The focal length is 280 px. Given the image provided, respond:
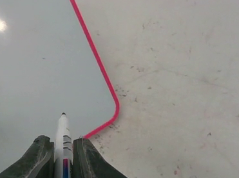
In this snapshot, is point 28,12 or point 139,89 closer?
point 28,12

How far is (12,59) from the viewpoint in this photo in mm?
319

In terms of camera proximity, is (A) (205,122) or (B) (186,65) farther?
(B) (186,65)

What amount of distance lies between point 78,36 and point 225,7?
0.968 ft

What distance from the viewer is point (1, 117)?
31.9 centimetres

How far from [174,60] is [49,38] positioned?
216 mm

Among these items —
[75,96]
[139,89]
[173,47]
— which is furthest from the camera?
[173,47]

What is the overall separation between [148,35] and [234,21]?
0.473 ft

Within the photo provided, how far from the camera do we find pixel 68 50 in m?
0.35

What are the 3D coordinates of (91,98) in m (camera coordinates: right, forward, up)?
(-0.039, 0.378, -0.013)

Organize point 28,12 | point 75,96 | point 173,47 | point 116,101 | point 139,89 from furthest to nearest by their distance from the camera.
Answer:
point 173,47
point 139,89
point 116,101
point 75,96
point 28,12

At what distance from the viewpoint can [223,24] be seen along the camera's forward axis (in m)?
0.51

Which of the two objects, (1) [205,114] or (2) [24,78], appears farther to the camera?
(1) [205,114]

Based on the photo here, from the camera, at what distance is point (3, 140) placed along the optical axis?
0.32m

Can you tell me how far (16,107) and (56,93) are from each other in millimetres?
54

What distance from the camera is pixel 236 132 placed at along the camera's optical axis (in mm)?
419

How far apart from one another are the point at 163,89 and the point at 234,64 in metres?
0.12

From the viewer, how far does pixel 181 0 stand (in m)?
0.53

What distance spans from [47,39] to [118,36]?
17.5 cm

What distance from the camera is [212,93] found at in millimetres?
446

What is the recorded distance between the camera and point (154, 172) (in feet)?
1.26

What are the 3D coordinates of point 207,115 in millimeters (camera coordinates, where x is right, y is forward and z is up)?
(123, 429, -39)

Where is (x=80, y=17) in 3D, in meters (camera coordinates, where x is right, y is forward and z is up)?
(-0.050, 0.360, 0.091)
